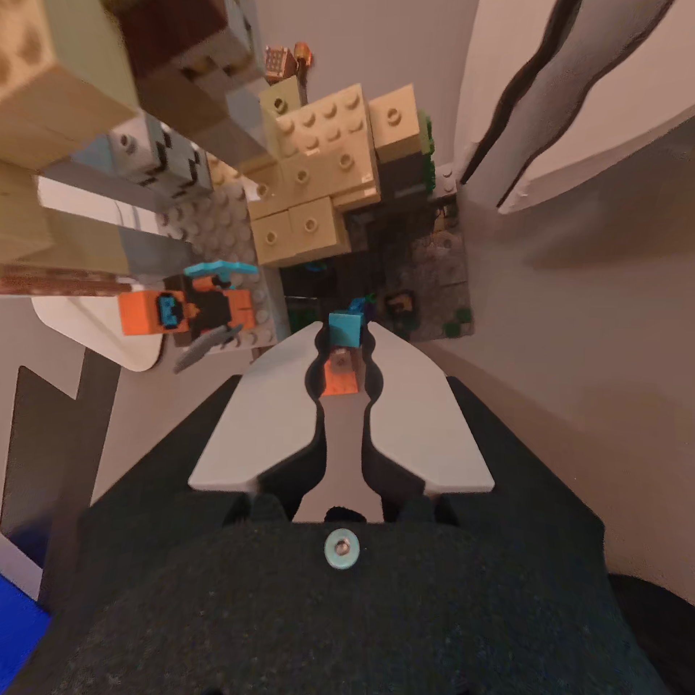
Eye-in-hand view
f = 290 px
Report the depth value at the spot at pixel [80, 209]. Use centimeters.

roughly 24.9 centimeters

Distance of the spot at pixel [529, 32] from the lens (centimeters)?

roughly 8.4 centimeters

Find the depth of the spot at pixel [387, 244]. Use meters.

roughly 0.189 meters

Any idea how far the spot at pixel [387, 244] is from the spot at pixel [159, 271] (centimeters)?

roughly 13.1 centimeters

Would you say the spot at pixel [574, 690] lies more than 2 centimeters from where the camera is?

yes

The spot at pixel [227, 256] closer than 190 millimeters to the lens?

yes

